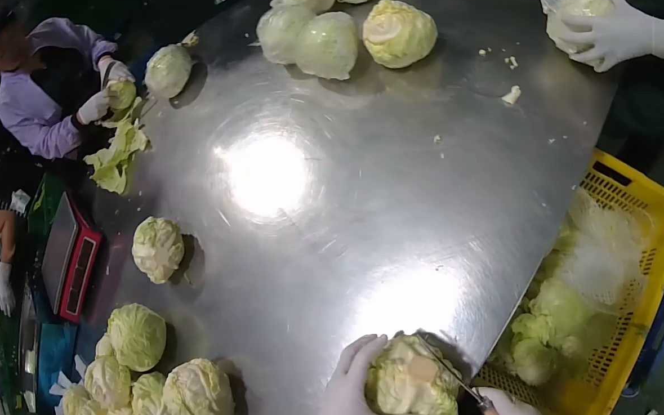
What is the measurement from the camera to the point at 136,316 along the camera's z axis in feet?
2.114

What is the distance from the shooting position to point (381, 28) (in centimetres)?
53.8

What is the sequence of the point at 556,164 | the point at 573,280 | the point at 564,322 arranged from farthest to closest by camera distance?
the point at 564,322 → the point at 573,280 → the point at 556,164

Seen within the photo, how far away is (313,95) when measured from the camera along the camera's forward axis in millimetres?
693

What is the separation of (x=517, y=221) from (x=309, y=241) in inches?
12.93

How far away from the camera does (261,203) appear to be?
644mm

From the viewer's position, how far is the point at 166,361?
0.663 m

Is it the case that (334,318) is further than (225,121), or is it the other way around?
(225,121)

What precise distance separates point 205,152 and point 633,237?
1139 mm

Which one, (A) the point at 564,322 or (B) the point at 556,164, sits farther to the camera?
(A) the point at 564,322

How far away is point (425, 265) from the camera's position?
48.0cm

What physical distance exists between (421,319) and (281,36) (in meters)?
0.600

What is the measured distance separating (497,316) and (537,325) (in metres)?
0.419

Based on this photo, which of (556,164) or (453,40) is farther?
(453,40)

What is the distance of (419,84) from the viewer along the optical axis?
1.951 feet

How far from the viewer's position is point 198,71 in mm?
975

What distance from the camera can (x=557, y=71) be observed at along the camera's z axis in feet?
1.621

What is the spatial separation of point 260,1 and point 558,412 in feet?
4.838

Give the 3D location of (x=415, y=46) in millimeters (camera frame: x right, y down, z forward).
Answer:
(129, -283, 547)

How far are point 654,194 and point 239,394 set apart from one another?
1.035m

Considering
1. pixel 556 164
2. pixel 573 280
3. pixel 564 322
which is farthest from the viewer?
pixel 564 322

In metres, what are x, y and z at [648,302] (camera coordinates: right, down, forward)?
(0.684, 0.211, 0.506)

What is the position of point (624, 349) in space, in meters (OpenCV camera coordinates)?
(0.620, 0.319, 0.510)
